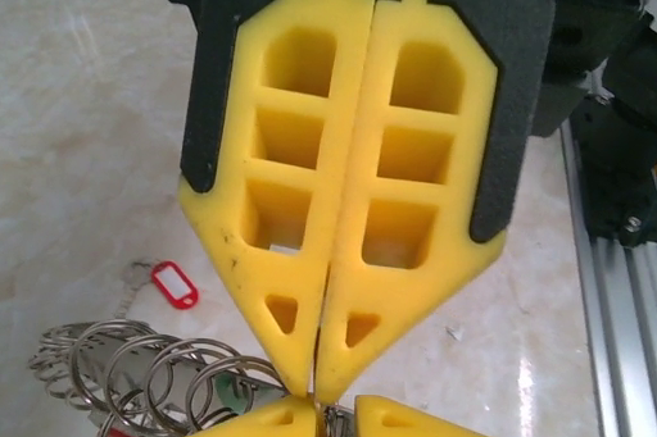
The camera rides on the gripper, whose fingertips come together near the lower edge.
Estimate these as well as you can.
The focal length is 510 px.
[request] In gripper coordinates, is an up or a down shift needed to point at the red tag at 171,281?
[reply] Down
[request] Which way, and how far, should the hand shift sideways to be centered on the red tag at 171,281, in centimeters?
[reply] Left by 13.4 cm
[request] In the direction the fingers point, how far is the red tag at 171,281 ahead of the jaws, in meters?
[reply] Approximately 0.269 m
